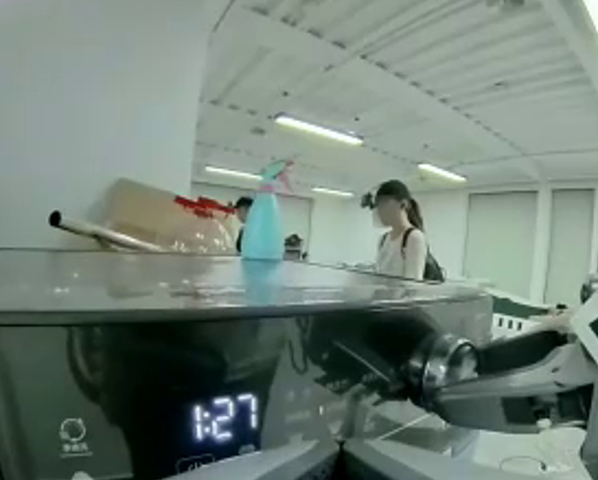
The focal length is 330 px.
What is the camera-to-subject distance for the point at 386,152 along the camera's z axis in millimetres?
4607

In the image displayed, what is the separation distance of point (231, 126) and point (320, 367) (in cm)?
508.4

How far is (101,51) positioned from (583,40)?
278.6 centimetres

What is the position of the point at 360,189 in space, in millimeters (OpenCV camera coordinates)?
(927, -784, 5001)

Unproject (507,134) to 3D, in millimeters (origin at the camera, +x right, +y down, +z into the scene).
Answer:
(2619, -1419, 3699)

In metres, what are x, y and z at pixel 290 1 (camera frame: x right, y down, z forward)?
(-0.099, -1.730, 2.171)

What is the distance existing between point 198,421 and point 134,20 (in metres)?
1.864

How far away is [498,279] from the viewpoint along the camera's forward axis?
4394mm

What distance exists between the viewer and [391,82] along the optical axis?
3.053 metres

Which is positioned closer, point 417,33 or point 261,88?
point 417,33

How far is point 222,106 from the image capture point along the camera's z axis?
423.8cm

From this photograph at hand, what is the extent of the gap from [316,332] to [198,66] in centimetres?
191.7

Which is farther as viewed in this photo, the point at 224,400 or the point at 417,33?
the point at 417,33

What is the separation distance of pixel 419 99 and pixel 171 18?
2608mm

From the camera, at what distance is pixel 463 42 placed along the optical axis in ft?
7.502

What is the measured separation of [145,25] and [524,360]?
1.928m

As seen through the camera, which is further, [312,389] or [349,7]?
[349,7]

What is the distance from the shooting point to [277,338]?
0.164 m

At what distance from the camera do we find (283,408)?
0.161 metres

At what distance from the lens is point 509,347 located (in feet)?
0.727

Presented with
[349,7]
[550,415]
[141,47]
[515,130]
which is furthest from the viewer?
[515,130]

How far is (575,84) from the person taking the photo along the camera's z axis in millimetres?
2294

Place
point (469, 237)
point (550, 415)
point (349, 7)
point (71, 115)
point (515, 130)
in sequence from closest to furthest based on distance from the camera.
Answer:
point (550, 415), point (71, 115), point (349, 7), point (515, 130), point (469, 237)
